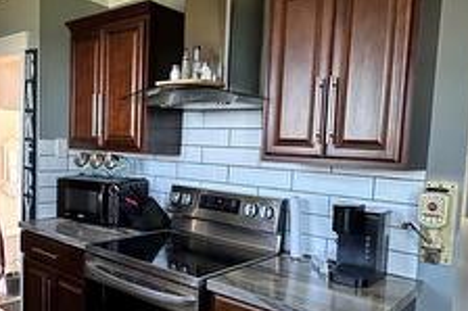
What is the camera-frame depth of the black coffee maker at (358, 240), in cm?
194.6
